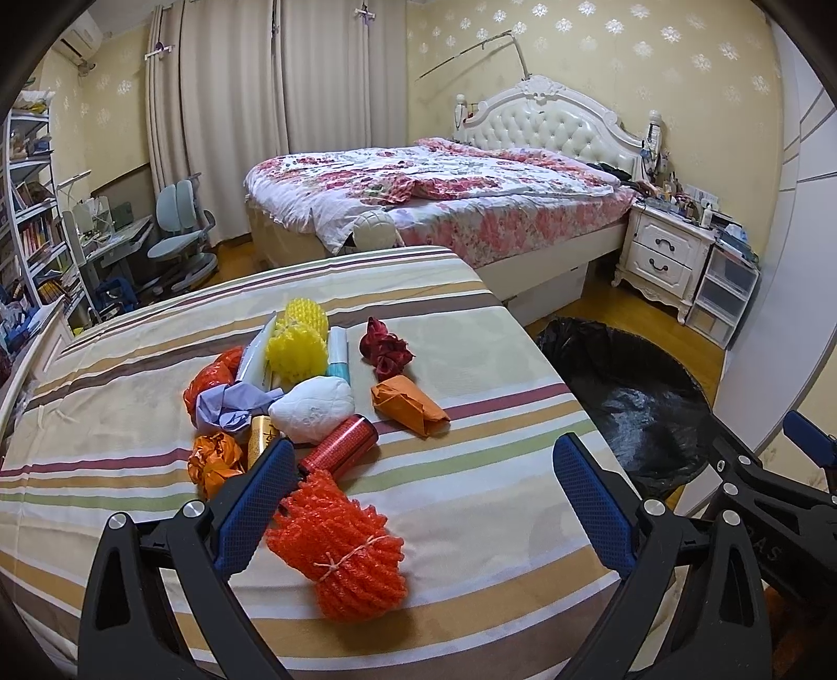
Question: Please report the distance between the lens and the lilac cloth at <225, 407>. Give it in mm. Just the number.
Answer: 188

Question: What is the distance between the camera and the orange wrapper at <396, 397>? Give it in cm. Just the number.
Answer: 21.3

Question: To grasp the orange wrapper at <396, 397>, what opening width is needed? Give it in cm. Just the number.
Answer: 2.7

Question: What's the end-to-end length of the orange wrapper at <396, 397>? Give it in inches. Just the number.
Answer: 2.0

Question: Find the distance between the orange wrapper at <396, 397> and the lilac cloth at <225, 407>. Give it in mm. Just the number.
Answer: 121

